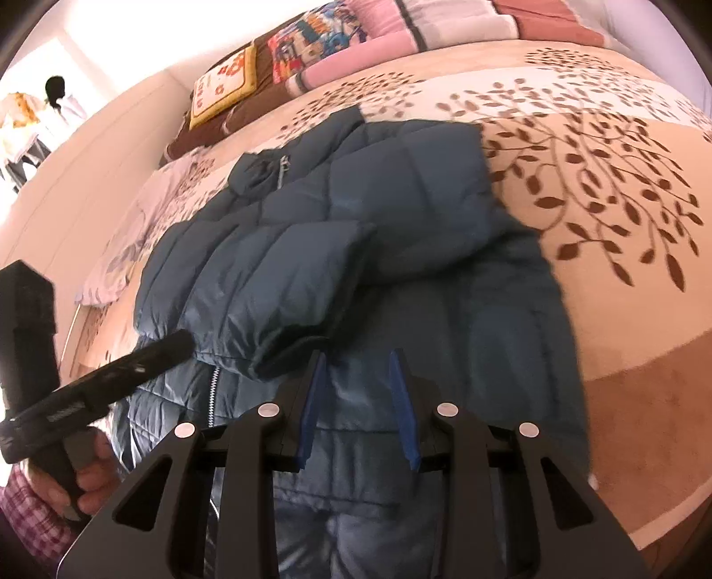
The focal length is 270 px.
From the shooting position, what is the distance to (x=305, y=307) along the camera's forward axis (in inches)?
7.09

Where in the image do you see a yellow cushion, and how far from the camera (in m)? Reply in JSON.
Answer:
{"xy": [222, 84], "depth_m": 0.805}

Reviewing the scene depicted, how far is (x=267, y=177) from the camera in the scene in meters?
0.367

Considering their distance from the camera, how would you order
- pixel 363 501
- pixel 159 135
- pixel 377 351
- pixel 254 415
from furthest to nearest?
1. pixel 159 135
2. pixel 377 351
3. pixel 363 501
4. pixel 254 415

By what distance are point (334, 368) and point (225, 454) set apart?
0.400 ft

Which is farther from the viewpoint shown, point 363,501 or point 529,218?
point 529,218

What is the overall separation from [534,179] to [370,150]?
0.577 ft

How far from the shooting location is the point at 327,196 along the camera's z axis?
25.8cm

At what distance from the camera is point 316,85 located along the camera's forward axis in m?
0.679

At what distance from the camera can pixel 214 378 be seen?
216 millimetres

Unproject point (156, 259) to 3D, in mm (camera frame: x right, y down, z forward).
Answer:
(-291, -48, 323)

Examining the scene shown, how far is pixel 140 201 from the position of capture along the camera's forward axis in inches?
28.90

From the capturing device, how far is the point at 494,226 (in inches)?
6.72

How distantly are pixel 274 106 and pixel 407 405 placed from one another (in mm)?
971

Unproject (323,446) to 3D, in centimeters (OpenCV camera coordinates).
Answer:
(-2.0, 9.8, 15.4)

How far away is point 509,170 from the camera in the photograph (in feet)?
0.761

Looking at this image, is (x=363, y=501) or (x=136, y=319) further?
(x=136, y=319)

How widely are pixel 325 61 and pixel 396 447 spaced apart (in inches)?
37.76
